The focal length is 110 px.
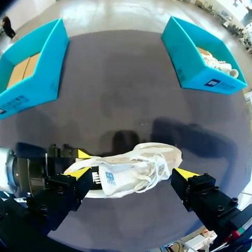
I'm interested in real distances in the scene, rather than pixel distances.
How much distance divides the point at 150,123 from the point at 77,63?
0.323m

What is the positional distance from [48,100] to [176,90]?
42.4cm

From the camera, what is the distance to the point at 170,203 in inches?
10.77

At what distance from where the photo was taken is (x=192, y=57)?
0.239m

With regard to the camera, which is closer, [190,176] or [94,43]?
[190,176]

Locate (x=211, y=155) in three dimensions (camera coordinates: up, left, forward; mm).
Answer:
(-111, -320, 314)

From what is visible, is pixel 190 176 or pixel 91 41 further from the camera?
pixel 91 41

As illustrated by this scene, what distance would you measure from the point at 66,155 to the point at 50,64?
0.253m

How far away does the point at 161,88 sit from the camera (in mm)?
329

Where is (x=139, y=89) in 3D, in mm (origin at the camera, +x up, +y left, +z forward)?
(110, -38, 319)

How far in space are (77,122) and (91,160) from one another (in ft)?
0.440

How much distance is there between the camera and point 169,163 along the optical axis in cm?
22.6

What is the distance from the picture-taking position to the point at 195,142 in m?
0.314

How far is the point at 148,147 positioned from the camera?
26.7cm

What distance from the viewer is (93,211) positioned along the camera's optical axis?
0.815 ft

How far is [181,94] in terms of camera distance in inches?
13.18

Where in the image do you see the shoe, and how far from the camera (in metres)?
[131, 170], 0.196 metres

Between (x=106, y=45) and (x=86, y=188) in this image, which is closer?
(x=86, y=188)
